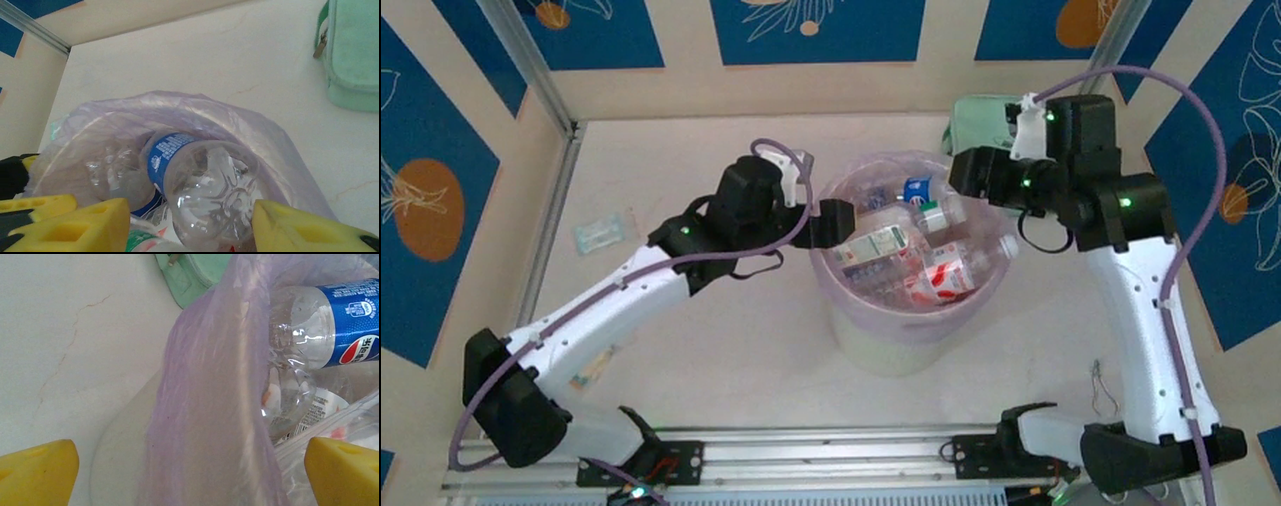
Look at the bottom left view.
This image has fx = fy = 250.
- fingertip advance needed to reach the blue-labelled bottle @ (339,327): 70 mm
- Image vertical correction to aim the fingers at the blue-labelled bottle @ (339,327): up
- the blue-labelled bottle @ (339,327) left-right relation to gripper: right
